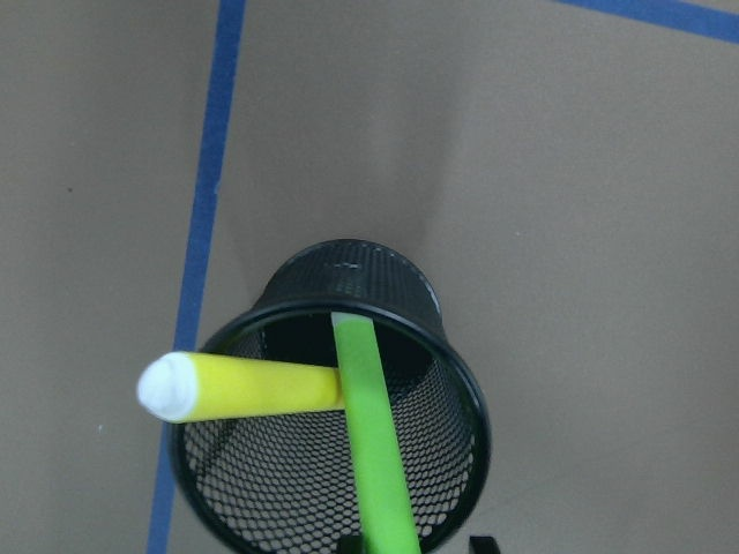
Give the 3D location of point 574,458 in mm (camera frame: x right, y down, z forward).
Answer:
(99, 88, 256)

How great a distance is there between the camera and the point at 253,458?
7.45 inches

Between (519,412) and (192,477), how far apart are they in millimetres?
155

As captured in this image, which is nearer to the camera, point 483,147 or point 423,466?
point 423,466

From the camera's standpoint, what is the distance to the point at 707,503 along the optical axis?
0.261 m

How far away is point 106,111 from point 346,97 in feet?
0.325

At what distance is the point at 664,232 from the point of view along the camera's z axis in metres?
0.228

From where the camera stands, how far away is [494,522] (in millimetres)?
266

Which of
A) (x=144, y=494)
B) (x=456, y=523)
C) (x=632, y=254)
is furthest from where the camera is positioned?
(x=144, y=494)

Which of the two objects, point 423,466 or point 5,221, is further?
point 5,221

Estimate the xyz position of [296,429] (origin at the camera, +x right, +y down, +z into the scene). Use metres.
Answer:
(-0.030, 0.063, 0.217)

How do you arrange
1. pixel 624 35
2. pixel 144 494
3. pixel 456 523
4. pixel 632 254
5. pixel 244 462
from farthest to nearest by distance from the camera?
pixel 144 494
pixel 632 254
pixel 624 35
pixel 244 462
pixel 456 523

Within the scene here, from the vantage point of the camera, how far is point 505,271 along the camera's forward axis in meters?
0.233

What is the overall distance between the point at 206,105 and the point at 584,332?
0.626 feet

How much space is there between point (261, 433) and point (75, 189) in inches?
5.15

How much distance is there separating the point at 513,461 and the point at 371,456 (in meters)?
0.128

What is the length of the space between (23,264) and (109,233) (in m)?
0.043

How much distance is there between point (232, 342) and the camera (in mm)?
144

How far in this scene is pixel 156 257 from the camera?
0.769 ft

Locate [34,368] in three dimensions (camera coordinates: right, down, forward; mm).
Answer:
(-157, 44, 249)

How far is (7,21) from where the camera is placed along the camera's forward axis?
211 mm

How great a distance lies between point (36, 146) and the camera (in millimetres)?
223

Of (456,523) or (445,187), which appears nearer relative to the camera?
(456,523)
